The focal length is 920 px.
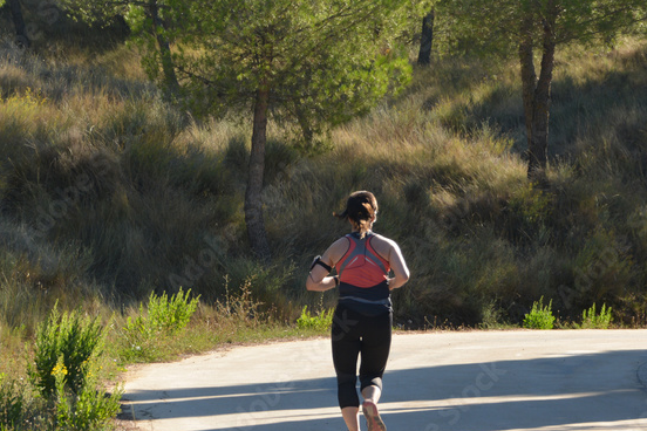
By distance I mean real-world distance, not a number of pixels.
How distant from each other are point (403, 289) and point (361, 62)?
422 centimetres

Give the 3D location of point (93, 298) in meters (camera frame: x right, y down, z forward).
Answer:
(-3.59, 1.29, 14.40)

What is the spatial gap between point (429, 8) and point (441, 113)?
9.44 meters

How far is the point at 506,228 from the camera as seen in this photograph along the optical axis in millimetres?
20346

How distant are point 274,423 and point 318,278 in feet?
5.53

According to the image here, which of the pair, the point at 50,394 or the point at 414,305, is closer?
the point at 50,394

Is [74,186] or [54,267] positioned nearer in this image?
[54,267]

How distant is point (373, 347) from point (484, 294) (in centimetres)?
1083

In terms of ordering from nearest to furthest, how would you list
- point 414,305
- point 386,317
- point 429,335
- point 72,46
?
point 386,317 → point 429,335 → point 414,305 → point 72,46

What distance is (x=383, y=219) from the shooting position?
64.2ft

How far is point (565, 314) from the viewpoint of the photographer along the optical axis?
17.6m

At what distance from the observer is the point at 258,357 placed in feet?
36.3

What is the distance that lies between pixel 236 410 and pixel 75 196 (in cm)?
1144

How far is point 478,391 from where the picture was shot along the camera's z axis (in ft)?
29.0

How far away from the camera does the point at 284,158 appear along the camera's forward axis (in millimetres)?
21417

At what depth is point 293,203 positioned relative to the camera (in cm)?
1943

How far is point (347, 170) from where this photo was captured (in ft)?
69.1

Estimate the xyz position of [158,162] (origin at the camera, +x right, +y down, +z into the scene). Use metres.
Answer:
(-3.51, -1.14, 19.69)

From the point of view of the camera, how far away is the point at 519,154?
2479cm

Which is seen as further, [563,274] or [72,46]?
[72,46]

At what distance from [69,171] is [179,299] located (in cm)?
747

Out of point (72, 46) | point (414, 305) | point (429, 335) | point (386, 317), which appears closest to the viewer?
point (386, 317)

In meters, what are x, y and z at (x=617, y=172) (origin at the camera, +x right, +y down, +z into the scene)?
(7.43, -1.08, 23.08)
